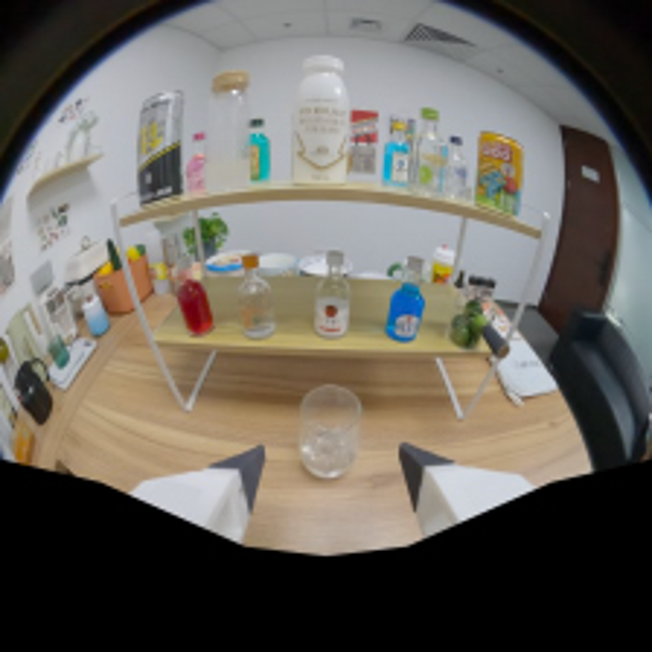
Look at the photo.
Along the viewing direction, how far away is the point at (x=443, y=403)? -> Around 409 mm.
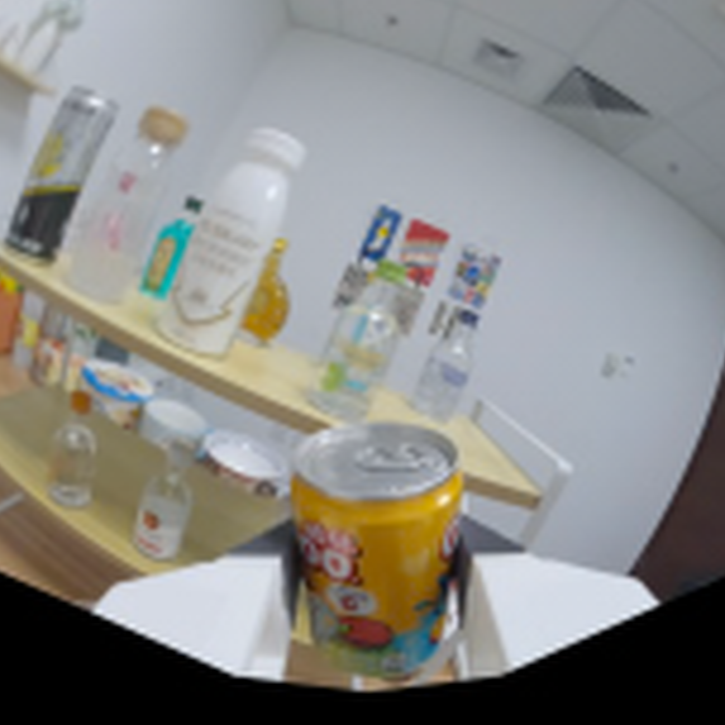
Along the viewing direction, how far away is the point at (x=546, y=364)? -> Around 2067 mm.
